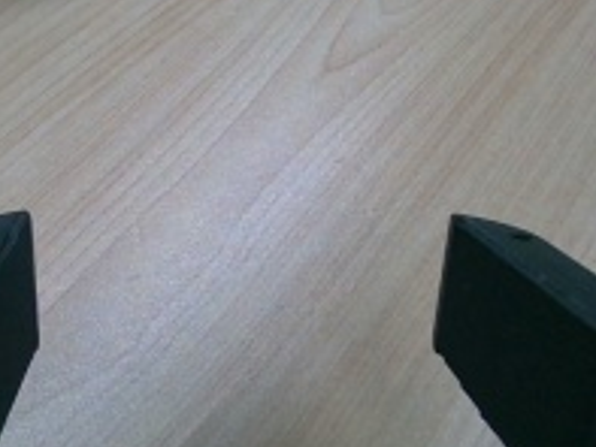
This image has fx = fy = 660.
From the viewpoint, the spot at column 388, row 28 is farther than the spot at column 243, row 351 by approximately 6.2 cm.
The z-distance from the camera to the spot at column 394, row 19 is 20.7 cm.
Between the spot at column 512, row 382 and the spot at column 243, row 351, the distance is 6.7 cm.
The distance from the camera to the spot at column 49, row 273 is 15.0 cm.
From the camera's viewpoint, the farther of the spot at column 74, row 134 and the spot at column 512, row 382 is the spot at column 74, row 134.
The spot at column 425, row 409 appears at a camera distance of 13.9 cm.
